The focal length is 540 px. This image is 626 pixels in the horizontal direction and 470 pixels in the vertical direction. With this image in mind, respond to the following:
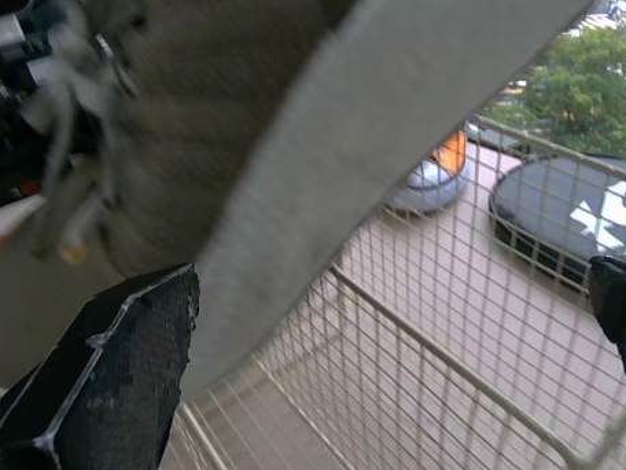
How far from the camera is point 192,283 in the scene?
0.331 feet

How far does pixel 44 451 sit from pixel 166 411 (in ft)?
0.09

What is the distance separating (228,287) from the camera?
4.68 inches

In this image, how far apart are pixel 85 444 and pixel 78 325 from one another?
17 millimetres

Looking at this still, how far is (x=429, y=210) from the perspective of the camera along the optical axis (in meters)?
0.52

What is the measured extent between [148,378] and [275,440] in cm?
30.3

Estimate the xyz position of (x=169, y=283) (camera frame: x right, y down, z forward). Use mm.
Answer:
(-24, 8, 91)

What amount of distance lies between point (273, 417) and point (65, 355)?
325 mm

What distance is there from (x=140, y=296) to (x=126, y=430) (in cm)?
1.9

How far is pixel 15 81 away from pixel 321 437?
27.0cm

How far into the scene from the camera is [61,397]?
0.06m

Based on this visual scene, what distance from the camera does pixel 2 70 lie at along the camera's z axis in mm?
208

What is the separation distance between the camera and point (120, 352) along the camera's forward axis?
0.241ft

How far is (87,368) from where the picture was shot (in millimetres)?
67

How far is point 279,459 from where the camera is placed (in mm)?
351

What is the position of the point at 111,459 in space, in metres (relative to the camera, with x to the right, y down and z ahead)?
(-0.025, 0.028, 0.069)

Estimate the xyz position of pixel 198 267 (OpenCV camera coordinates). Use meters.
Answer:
(-0.025, 0.007, 0.118)

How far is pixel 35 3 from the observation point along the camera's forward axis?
0.21 meters
